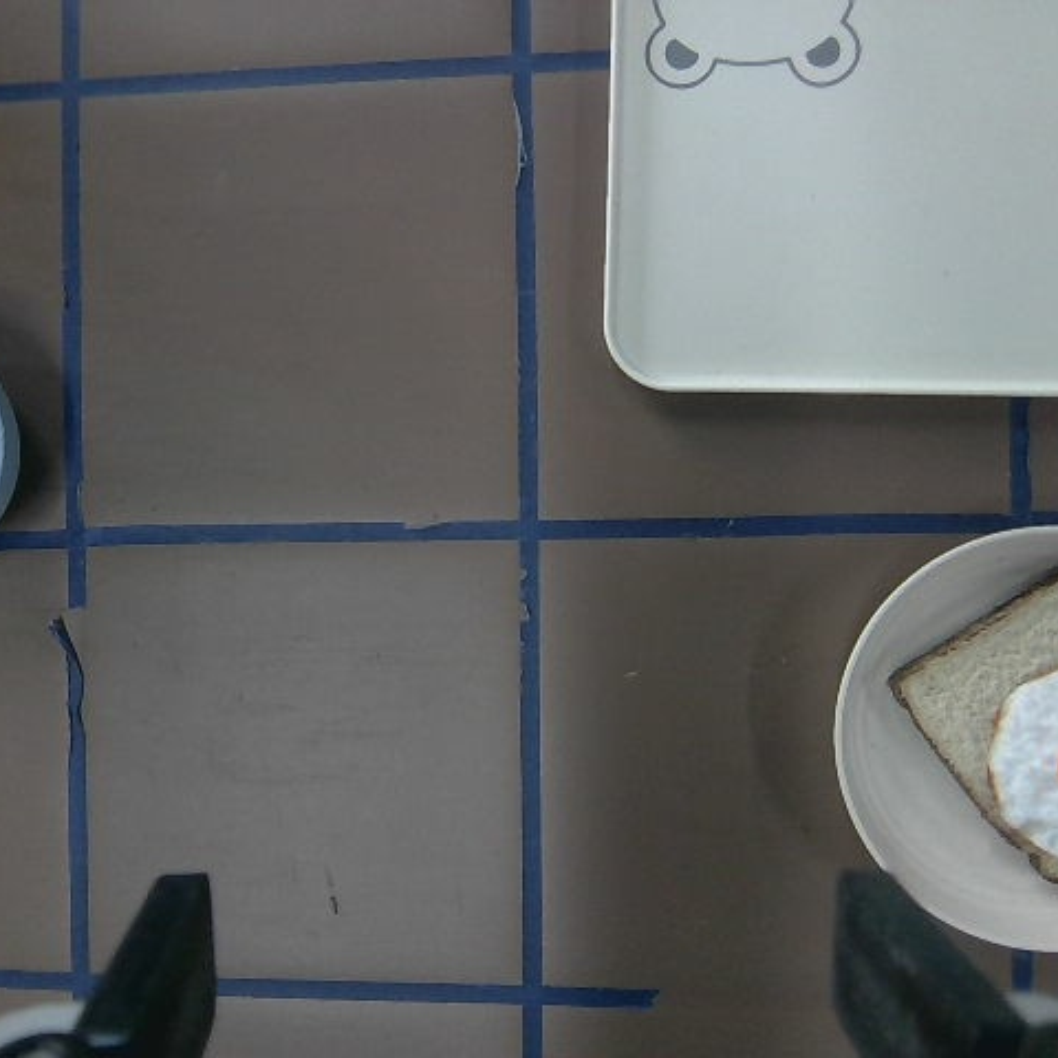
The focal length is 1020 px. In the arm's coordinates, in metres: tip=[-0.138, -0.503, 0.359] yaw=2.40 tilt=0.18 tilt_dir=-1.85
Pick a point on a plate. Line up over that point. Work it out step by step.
Plate: pixel (922, 827)
Going straight down, the gripper lands at: (525, 676)
Error right in the picture ≈ 0.192 m
Error up in the picture ≈ -0.078 m
Picture right, in the arm's axes = (cos(yaw), sin(yaw)) = (cos(2.40), sin(2.40)) = (-0.737, 0.675)
Picture up, in the arm's axes = (-sin(yaw), cos(yaw)) = (-0.675, -0.737)
Move = error right × picture right + error up × picture up = 0.192 × (-0.737, 0.675) + (-0.078) × (-0.675, -0.737) = (-0.089, 0.187) m
Target = tip + move = (-0.138, -0.503) + (-0.089, 0.187) = (-0.227, -0.316) m
Distance to move = √((-0.089)² + 0.187²) = 0.207 m
Lined up before the move (within 0.02 m)? 0.207 ≥ 0.02, so no
